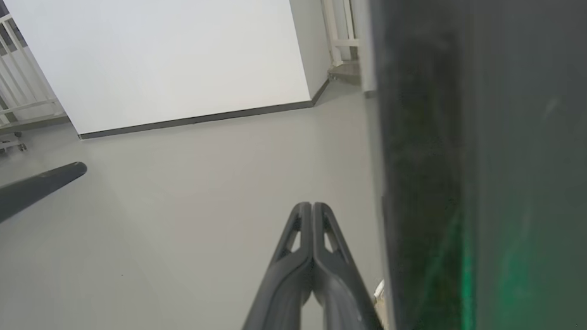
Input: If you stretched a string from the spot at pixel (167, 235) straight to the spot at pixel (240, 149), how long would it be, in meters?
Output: 0.513
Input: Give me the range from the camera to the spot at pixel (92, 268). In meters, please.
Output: 0.821
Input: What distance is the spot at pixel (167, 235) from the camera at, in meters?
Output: 0.885
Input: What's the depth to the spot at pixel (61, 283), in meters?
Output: 0.798
